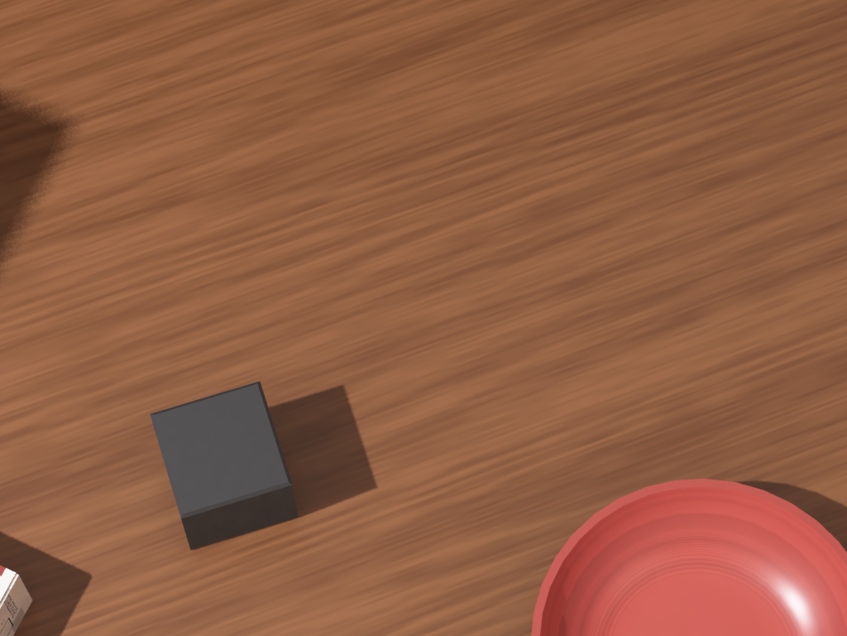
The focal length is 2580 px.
does the cube at (225, 465) sit further than 0.37 m away from the lens

yep

Tell me if pixel (514, 274) is nearer to the camera than 0.72 m.

nope

Find the real distance, not the image one, between the cube at (225, 465) and pixel (414, 150).

around 0.159 m

For this image, determine the depth of pixel (298, 418).

around 0.940 m

